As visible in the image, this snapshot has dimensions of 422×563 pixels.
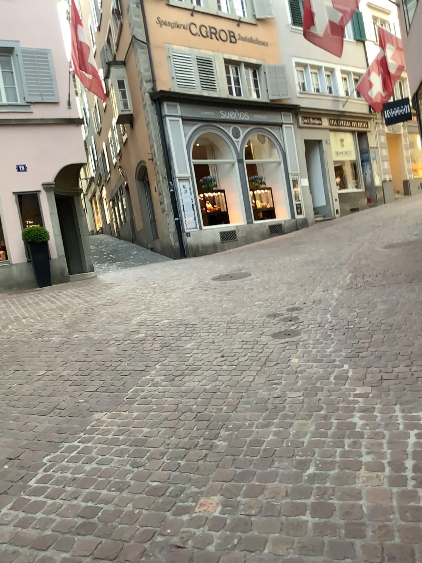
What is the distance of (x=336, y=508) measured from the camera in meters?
1.90

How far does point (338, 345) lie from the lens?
3.90 m

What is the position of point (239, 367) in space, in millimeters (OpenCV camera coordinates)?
(241, 749, 3812)

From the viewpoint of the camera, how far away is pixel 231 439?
2650mm

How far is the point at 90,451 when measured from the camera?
2.79 meters

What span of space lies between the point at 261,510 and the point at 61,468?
49.1 inches

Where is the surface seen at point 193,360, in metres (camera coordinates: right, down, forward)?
(-0.15, 0.76, 4.15)

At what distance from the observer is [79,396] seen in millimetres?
3668

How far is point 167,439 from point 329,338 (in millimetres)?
1918

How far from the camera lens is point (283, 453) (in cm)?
240

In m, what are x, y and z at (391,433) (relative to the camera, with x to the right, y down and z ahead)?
(0.92, 0.80, 2.38)

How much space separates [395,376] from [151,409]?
1657 millimetres

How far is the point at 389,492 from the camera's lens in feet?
6.35

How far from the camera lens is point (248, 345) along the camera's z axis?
434 centimetres

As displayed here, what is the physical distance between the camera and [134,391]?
361 centimetres

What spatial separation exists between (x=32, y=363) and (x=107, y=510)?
281 cm

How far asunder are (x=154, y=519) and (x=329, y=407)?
1.25 m
